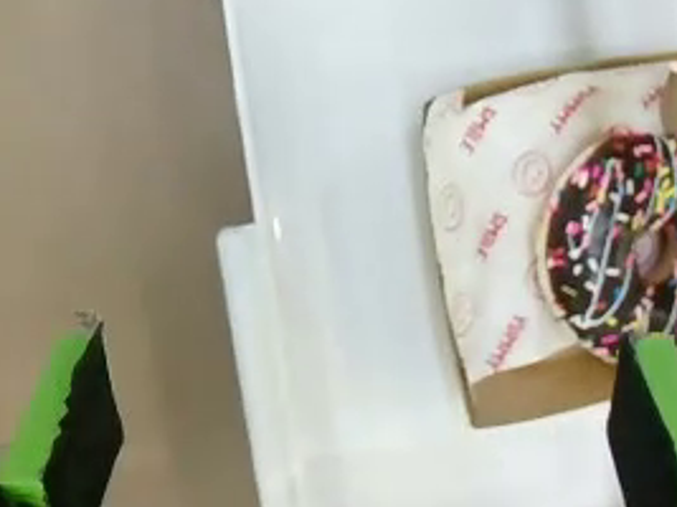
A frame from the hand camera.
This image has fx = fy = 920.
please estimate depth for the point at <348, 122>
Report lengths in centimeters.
Roughly 37 centimeters.
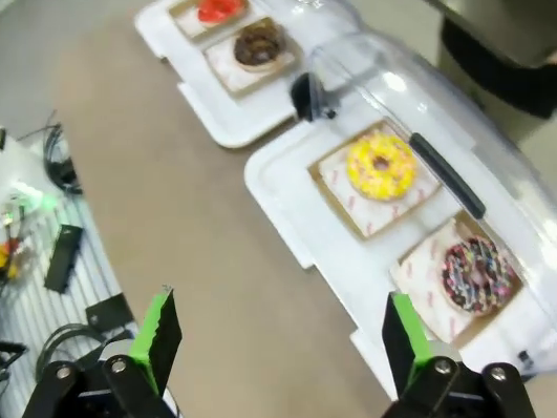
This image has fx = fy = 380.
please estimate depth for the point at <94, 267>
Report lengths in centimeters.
Roughly 72 centimeters.
